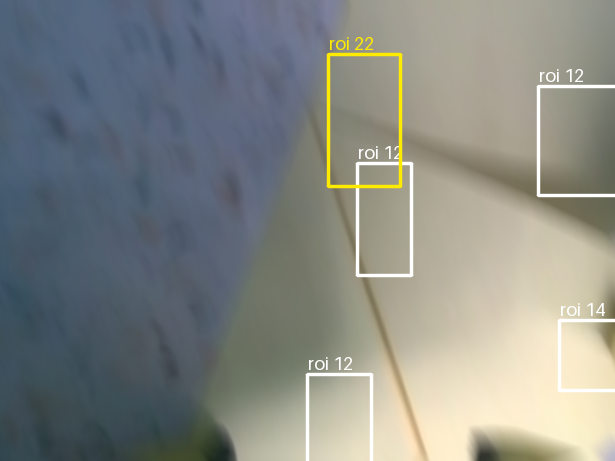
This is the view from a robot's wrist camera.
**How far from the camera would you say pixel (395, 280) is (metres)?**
0.105 meters.

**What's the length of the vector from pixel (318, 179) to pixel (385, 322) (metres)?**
Around 0.031 meters, point to point.

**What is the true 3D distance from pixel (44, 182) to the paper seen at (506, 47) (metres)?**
The distance is about 0.077 meters.

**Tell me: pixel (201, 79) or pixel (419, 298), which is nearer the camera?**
It looks like pixel (201, 79) is nearer.

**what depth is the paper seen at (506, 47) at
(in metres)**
Maybe 0.106 meters.

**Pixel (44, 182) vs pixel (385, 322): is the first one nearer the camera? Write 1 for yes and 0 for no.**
1

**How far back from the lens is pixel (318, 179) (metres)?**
I'd say 0.090 meters.

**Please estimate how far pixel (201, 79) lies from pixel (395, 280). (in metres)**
Looks like 0.048 meters.

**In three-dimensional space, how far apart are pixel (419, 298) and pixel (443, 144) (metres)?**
Close to 0.027 meters.

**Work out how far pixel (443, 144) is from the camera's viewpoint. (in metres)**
Maybe 0.103 meters.

